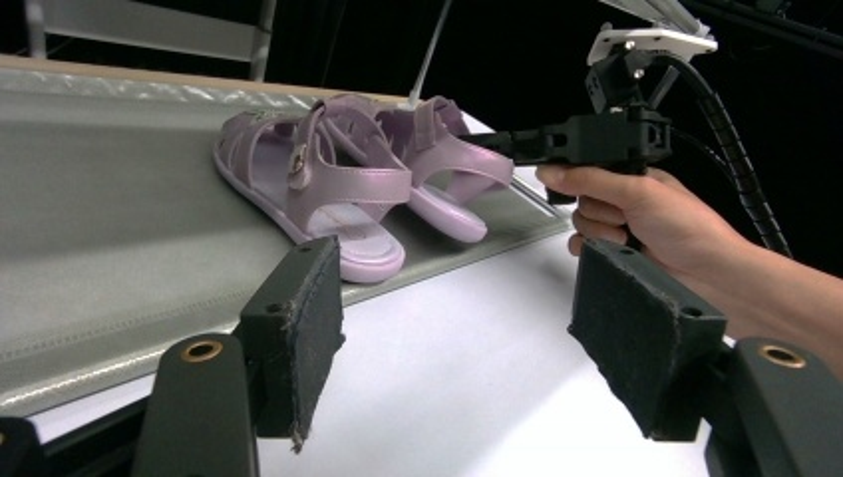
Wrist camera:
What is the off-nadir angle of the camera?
About 59 degrees.
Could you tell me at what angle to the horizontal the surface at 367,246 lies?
About 3 degrees.
